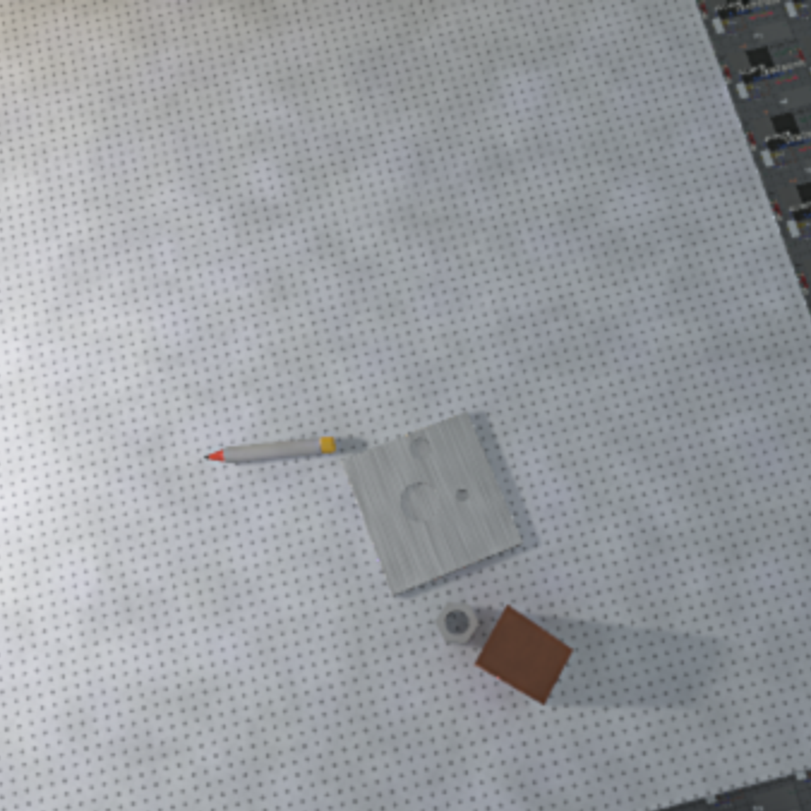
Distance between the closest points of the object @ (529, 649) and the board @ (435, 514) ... 0.055 metres
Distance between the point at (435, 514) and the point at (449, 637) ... 0.127 metres
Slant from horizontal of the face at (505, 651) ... 44 deg
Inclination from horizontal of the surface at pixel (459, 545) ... 0 deg
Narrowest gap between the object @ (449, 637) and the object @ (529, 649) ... 0.015 metres
